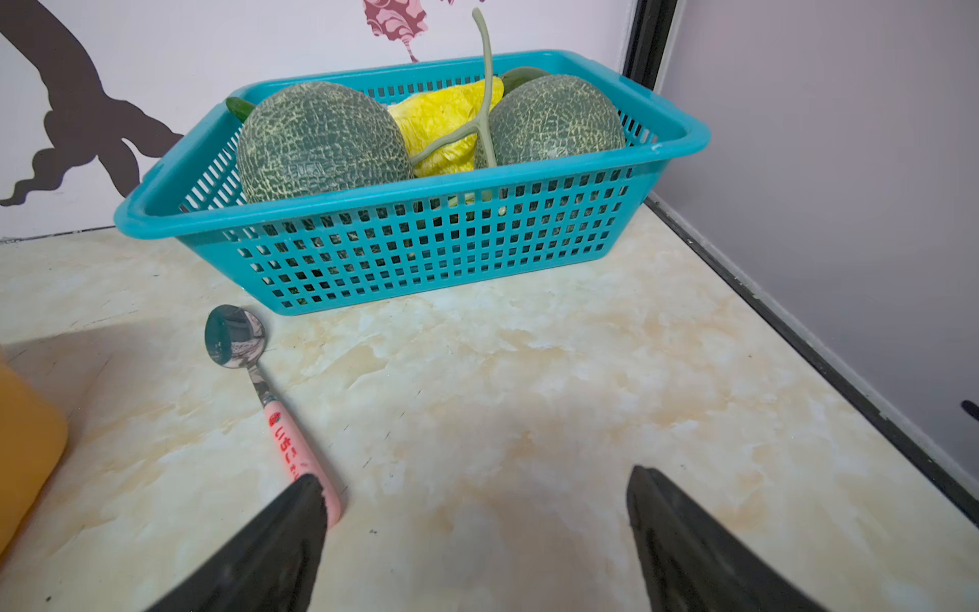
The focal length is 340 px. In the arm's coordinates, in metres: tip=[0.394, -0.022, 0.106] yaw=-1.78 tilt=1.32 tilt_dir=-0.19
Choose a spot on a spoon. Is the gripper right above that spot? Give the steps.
Spoon: pixel (232, 330)
Going straight down, the gripper lands at: (493, 580)
Error right in the picture ≈ -0.178 m
Error up in the picture ≈ 0.127 m
Picture right, in the arm's axes = (cos(yaw), sin(yaw)) = (cos(-1.78), sin(-1.78)) = (-0.208, -0.978)
Picture up, in the arm's axes = (-sin(yaw), cos(yaw)) = (0.978, -0.208)
Move = error right × picture right + error up × picture up = -0.178 × (-0.208, -0.978) + 0.127 × (0.978, -0.208) = (0.161, 0.148) m
Target = tip + move = (0.394, -0.022) + (0.161, 0.148) = (0.555, 0.126) m
Distance to move = √(0.161² + 0.148²) = 0.219 m
Lined up (within 0.02 m)? 0.219 ≥ 0.02, so no
